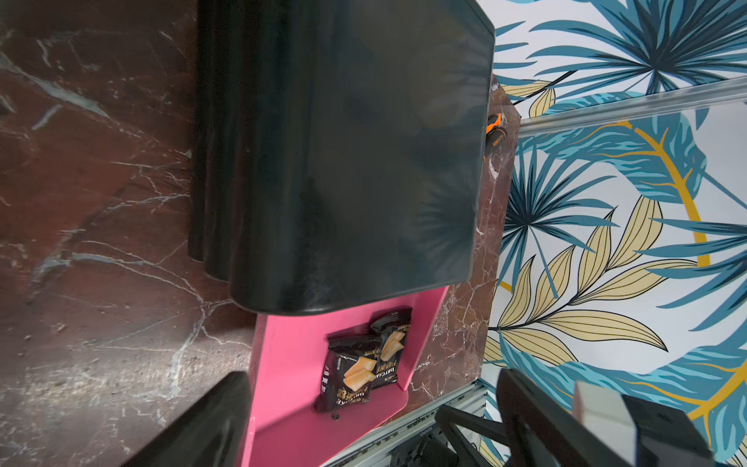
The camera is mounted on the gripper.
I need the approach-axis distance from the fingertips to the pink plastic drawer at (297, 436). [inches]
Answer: About 2.3 inches, forward only.
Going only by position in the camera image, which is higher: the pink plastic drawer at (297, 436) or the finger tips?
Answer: In the camera image, the finger tips appear higher than the pink plastic drawer at (297, 436).
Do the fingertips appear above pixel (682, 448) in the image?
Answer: Yes.
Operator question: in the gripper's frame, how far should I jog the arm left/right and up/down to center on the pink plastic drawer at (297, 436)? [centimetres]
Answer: Move the gripper 6.2 centimetres left and 15.0 centimetres down.
